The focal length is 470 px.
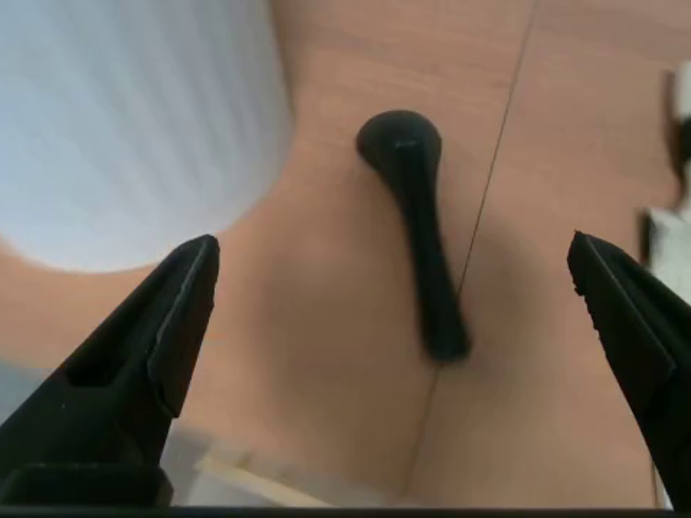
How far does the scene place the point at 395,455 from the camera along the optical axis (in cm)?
18.4

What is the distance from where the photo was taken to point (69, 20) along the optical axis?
0.403 ft

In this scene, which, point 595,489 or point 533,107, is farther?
point 533,107

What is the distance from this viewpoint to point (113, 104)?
14.9 cm

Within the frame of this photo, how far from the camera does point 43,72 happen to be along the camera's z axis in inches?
5.11

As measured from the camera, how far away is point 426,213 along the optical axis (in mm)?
214

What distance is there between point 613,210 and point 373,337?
14.6cm

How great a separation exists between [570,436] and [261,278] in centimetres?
14.8

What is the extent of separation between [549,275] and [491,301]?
0.109ft

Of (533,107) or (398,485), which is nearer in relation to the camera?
(398,485)

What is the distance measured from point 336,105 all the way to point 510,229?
119 mm

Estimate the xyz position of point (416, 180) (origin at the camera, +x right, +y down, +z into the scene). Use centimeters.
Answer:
(3.4, -3.7, 22.1)

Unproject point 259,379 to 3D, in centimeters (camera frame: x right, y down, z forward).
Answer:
(-3.6, 5.0, 19.9)

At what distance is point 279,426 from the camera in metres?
0.190

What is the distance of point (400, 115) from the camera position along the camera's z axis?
0.245 metres

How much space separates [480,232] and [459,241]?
1.2 cm

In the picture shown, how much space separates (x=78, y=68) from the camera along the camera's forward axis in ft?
0.439

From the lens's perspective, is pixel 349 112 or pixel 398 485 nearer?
pixel 398 485

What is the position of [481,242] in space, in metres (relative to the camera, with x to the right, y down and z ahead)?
(0.067, -0.008, 0.231)

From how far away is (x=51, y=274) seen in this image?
224 millimetres
